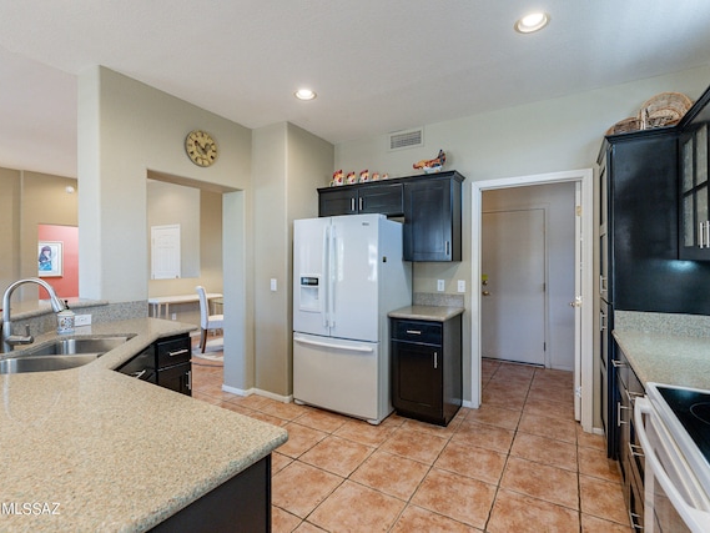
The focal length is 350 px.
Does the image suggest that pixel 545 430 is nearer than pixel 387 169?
Yes

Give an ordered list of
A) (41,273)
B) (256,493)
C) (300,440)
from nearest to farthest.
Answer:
(256,493), (300,440), (41,273)

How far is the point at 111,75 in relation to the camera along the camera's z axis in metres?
2.48

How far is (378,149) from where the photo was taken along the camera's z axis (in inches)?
147

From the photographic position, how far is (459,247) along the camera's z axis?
3.26 m

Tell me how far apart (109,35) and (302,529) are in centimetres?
297

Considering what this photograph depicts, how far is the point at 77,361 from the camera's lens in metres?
1.85

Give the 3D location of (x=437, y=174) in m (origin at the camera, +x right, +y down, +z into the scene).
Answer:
(0.73, -0.82, 3.16)

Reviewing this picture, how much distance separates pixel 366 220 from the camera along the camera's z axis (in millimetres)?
2929

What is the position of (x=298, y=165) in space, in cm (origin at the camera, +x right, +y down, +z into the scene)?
(-56, -101, 353)

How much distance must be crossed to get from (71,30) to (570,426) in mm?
4387

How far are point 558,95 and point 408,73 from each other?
129 centimetres

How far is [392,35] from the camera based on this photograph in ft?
6.91

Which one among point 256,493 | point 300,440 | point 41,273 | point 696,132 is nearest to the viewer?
point 256,493

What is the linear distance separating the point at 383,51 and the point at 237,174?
6.08ft

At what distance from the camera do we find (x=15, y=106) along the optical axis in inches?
127

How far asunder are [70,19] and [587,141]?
3552 mm

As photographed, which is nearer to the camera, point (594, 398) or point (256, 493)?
point (256, 493)

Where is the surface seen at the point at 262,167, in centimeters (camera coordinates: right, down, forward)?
(-92, -99, 353)

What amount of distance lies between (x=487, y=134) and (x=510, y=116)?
8.9 inches

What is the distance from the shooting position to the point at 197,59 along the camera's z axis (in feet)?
7.70

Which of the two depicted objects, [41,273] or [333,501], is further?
[41,273]

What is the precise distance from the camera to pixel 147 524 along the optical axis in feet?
2.00
